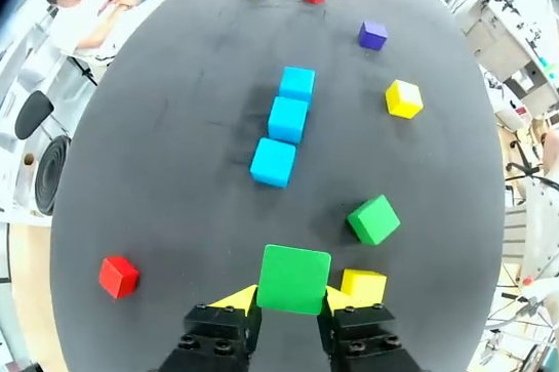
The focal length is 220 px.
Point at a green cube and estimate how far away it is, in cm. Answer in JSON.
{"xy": [294, 279], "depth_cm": 10.0}
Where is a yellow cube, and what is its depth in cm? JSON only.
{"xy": [363, 286], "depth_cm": 15.9}
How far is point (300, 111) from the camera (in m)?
0.175
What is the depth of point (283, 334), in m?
0.180
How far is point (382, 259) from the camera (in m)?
0.192
